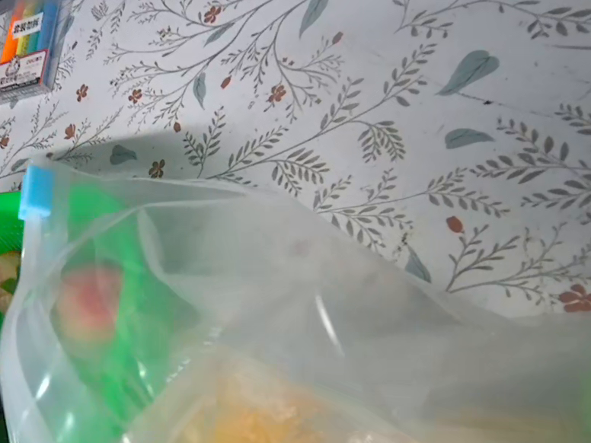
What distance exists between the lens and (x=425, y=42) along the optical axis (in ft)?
1.223

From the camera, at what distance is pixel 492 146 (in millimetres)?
337

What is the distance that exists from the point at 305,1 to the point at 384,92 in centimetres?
10.1

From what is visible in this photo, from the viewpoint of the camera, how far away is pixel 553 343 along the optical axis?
0.289 meters

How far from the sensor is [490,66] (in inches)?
13.91

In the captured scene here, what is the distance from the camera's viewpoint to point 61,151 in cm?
47.2

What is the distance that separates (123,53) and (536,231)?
35.8cm

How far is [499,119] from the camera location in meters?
0.342

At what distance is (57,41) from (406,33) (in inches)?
13.93

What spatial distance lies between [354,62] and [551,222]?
0.494ft

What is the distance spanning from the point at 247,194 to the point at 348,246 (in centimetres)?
7.8

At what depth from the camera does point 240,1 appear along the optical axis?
1.451ft

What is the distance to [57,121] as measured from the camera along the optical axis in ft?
1.603

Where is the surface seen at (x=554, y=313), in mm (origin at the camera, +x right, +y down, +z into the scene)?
(116, 43, 301)

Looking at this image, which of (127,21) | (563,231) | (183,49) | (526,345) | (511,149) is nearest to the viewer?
(526,345)

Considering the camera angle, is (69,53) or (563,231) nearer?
(563,231)

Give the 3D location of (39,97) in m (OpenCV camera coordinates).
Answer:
(-0.271, -0.130, 0.512)

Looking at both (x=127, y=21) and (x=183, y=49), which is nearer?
(x=183, y=49)

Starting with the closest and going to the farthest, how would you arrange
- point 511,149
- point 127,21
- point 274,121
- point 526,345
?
point 526,345 < point 511,149 < point 274,121 < point 127,21

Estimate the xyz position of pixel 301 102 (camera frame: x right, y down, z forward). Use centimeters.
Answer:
(-0.1, -7.8, 39.0)

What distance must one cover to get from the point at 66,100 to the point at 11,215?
0.188 metres

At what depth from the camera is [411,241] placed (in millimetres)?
334

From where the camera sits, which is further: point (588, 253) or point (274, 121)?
point (274, 121)
